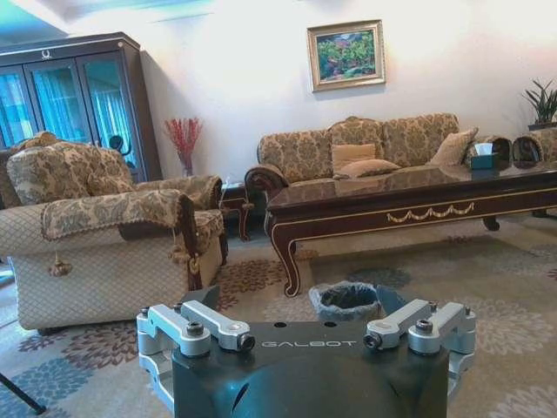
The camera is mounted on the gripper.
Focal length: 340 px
The camera is separated from the point at x=113, y=378 by 1.32 m.
The estimated depth of the point at x=498, y=386 from the camera is 1.03 m.
As the crow flies, the point at x=498, y=386 to the point at x=130, y=366 is 1.32 m.
